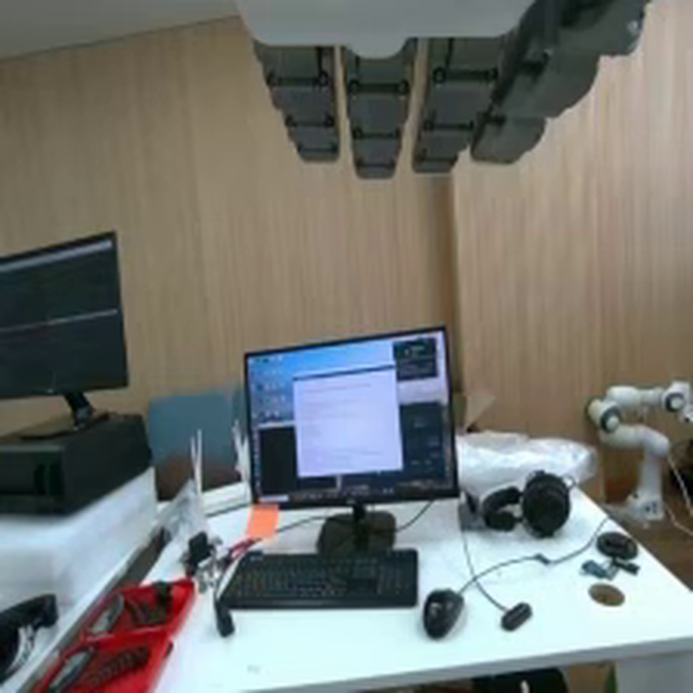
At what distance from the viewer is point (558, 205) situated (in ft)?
8.067

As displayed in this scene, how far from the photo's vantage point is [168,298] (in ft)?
9.159

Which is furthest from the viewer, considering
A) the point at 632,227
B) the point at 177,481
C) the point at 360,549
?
the point at 632,227

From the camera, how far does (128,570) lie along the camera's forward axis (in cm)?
114.2

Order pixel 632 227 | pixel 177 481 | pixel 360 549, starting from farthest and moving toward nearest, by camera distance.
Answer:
pixel 632 227 → pixel 177 481 → pixel 360 549

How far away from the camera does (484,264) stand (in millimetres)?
2489

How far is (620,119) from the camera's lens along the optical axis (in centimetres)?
254.7

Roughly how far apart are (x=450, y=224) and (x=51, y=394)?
215.2cm

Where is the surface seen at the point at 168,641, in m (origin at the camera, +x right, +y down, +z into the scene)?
(-0.357, 0.437, 0.822)

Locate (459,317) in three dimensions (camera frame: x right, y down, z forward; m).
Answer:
(0.651, -0.128, 2.549)

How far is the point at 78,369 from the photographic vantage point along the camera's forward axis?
3.817 feet

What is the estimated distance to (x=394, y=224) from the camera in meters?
2.705

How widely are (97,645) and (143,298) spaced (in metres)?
2.264

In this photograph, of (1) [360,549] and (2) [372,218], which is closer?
(1) [360,549]

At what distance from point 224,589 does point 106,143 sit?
2.632 meters

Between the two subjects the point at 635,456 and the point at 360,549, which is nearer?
the point at 360,549

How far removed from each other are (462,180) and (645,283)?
127.0 cm

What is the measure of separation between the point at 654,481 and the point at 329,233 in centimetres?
218.9

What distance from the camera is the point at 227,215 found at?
107.93 inches

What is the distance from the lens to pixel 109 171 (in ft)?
9.082

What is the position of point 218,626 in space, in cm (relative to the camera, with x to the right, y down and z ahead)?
(-27.0, 43.1, 85.6)

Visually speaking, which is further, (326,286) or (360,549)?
(326,286)

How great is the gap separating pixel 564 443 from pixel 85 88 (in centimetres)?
315.9
